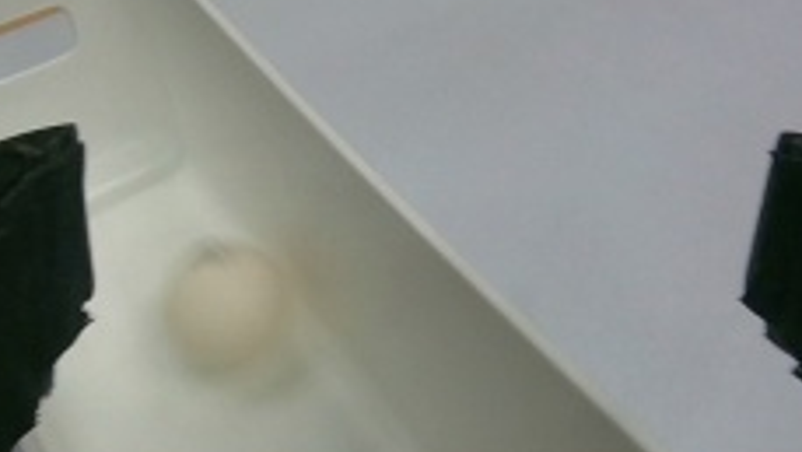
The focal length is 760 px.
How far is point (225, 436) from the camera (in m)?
0.233
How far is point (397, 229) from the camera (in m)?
0.184
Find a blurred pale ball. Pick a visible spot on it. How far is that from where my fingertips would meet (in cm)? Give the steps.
Where the fingertips would meet: pixel (415, 192), depth ~ 11.4 cm
Blurred pale ball: pixel (225, 303), depth ~ 25.0 cm
Forward = object depth - fingertip depth = 25.0 - 11.4 = 13.6 cm
Right of the fingertips ~ -5.1 cm
Down from the fingertips ~ 4.5 cm
Straight-line distance = sqrt(forward**2 + right**2 + down**2) = sqrt(13.6**2 + (-5.1)**2 + 4.5**2) = 15.2 cm
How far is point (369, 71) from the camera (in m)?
0.350
